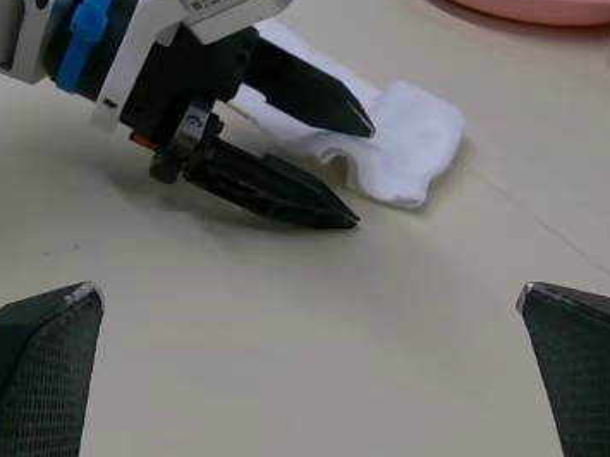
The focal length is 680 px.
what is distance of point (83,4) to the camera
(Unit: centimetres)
24.1 centimetres
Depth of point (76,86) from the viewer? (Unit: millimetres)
255 millimetres
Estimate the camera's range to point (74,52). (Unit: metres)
0.243 metres
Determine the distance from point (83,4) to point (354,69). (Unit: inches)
7.2 inches
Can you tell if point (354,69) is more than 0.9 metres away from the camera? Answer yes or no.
no
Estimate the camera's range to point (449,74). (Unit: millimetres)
402 millimetres
